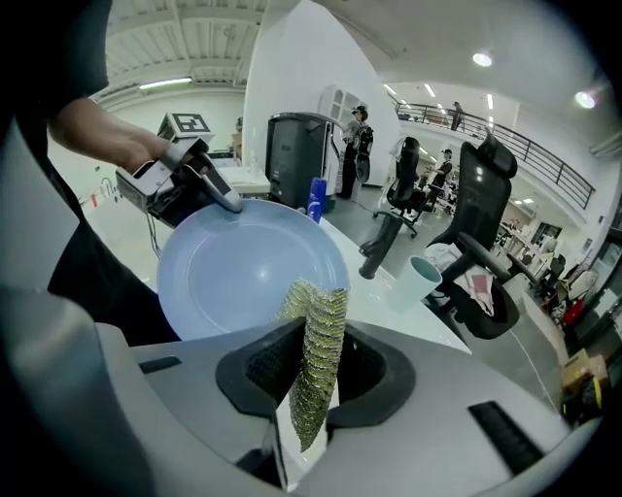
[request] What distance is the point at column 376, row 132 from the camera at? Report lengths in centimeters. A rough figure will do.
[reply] 274 centimeters
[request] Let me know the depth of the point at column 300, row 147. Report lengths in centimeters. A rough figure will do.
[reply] 116 centimeters
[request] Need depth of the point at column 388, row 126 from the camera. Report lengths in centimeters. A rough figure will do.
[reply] 282 centimeters
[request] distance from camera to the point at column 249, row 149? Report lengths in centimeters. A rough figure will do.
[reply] 133 centimeters
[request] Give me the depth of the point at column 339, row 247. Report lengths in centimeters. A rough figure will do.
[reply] 48 centimeters
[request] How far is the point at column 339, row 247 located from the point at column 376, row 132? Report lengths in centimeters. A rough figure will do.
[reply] 371 centimeters
